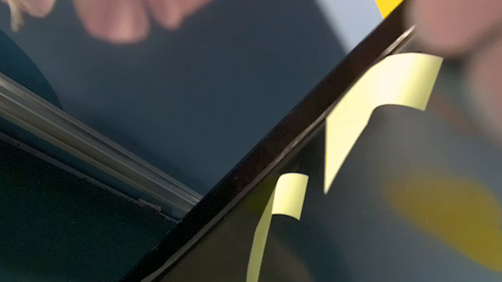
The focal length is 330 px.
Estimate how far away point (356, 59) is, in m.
0.118
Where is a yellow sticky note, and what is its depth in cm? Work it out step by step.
Position in the image: (397, 80)
Edges: (326, 149), (435, 56)
Span in pixels = √((435 - 326)² + (149 - 56)²) = 143 px
Actual span ≈ 5.2 cm
Depth = focal length · actual span / span in pixels = 330 · 5.2 / 143 = 12.0 cm
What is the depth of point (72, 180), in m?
0.477
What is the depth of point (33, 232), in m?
0.396
